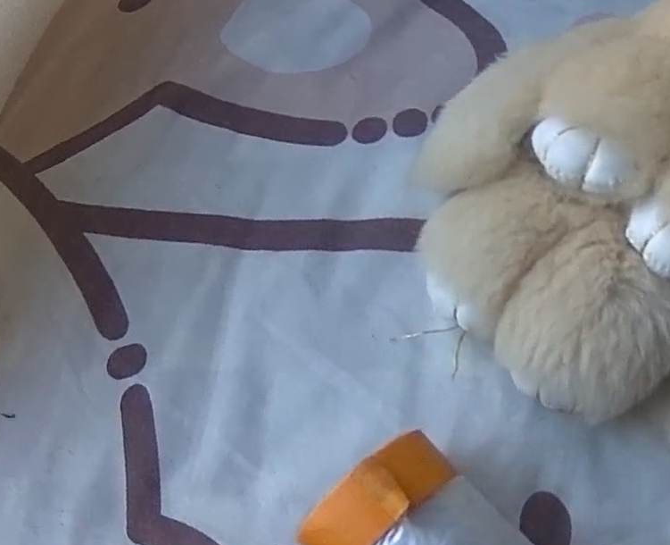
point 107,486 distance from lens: 7.8 inches
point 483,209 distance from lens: 6.7 inches
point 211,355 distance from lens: 8.3 inches
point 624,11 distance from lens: 9.6 inches
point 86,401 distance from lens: 8.4 inches
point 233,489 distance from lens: 7.5 inches
